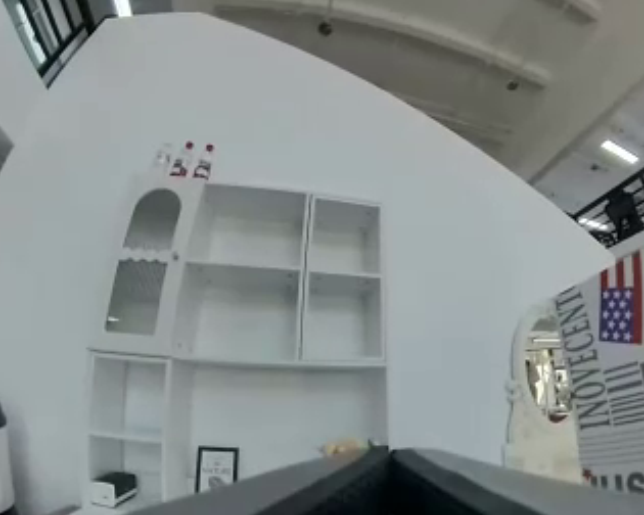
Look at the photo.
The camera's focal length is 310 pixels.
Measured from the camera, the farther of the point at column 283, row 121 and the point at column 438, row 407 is the point at column 283, row 121.
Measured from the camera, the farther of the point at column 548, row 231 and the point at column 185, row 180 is the point at column 548, row 231.
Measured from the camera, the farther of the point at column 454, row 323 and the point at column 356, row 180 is the point at column 356, row 180.
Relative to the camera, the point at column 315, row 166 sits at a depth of 1.62 metres.
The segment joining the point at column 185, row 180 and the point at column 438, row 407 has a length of 1.39 metres.
